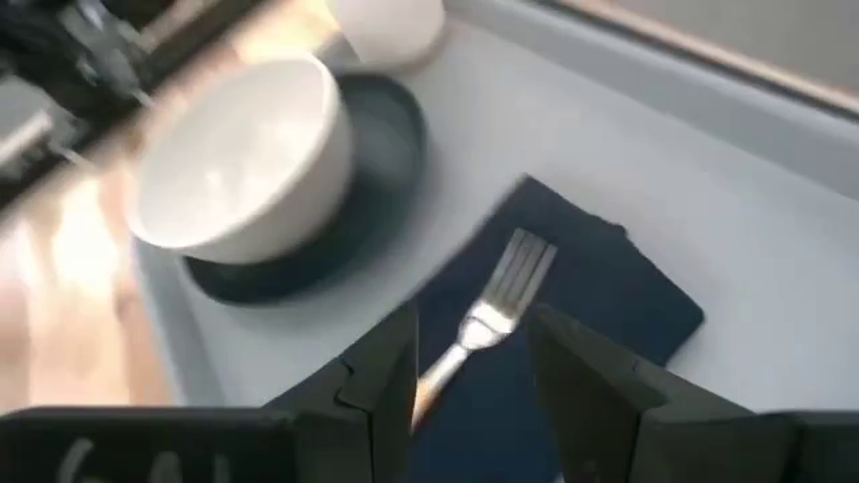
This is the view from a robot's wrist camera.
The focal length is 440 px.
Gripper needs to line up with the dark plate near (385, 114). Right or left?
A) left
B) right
A
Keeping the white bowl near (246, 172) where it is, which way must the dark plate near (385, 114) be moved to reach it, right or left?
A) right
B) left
B
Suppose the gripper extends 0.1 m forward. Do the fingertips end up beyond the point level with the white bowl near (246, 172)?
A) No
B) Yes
A
